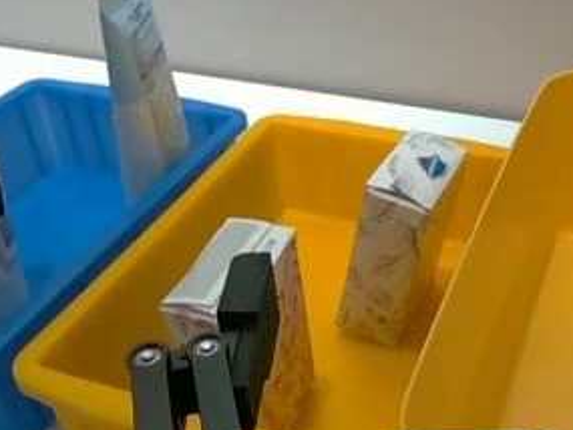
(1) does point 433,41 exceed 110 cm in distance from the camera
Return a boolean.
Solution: false
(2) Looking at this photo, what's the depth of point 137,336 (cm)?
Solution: 41.2 cm
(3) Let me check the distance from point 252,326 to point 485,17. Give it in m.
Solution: 0.461 m
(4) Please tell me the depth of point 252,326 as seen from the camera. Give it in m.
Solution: 0.168 m
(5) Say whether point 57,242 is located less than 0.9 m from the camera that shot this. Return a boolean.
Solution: true
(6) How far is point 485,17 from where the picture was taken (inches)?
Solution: 22.3 in
